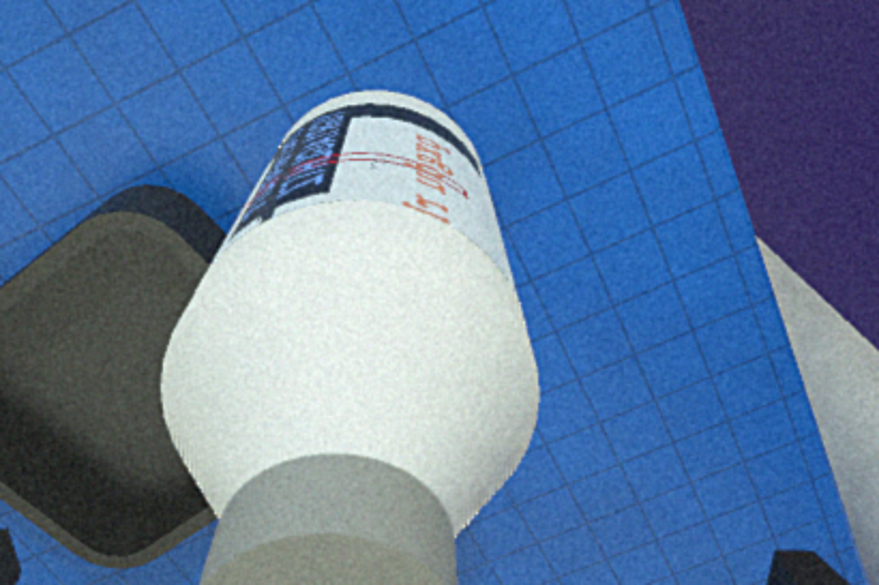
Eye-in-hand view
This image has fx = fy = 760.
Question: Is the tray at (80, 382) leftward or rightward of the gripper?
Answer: left

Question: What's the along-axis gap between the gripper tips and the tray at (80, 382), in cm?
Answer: 12.1 cm

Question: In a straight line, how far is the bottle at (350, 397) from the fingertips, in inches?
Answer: 0.8 in

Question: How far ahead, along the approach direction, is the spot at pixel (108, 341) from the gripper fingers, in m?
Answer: 0.122 m

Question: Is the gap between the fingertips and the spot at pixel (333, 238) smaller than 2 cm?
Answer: no

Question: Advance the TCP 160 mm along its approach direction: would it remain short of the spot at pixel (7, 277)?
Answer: no

